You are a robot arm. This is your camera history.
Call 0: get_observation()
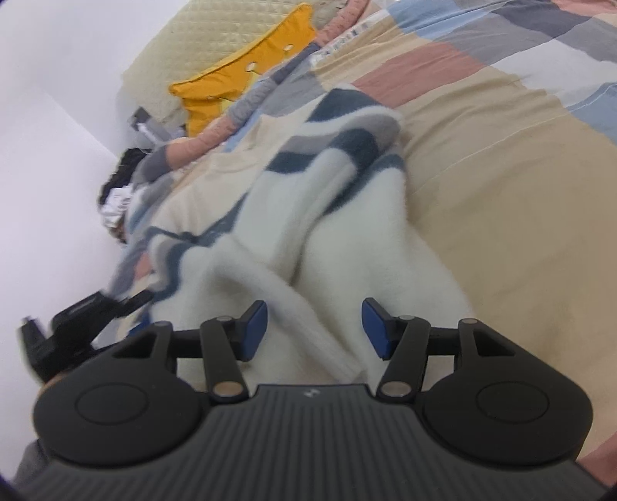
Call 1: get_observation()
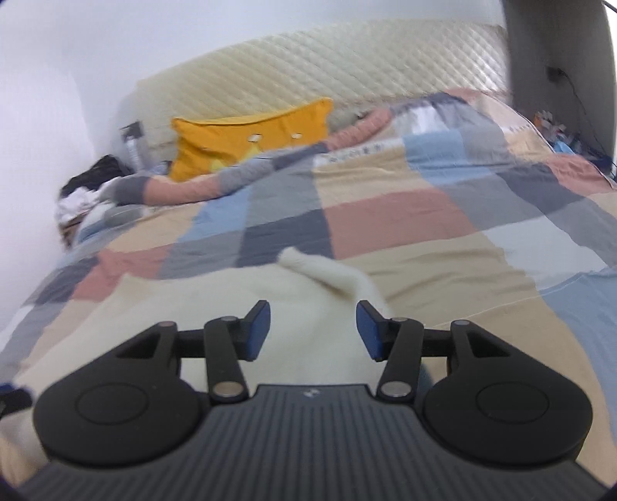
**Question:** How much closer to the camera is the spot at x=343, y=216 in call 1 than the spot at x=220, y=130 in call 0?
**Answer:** 21cm

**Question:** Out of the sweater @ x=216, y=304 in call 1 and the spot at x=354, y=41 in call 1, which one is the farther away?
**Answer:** The spot at x=354, y=41 in call 1

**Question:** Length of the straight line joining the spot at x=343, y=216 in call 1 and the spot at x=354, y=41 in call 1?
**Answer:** About 89cm

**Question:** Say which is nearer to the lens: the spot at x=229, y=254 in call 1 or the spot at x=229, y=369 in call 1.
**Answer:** The spot at x=229, y=369 in call 1

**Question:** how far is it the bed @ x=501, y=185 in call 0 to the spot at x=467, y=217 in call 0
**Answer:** About 4cm

